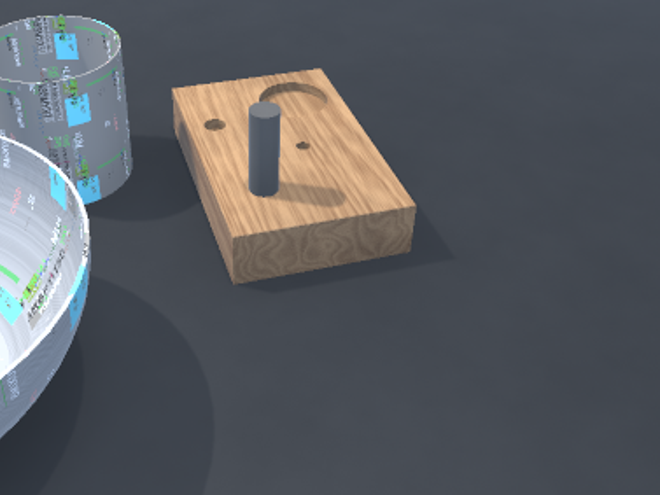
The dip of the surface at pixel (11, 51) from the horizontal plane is 90 deg.
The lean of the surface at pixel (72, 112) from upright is 0 deg.
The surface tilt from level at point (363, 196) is 0 deg.
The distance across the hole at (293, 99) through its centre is 4 cm.
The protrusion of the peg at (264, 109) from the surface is 5 cm.
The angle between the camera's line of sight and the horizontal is 40 deg.
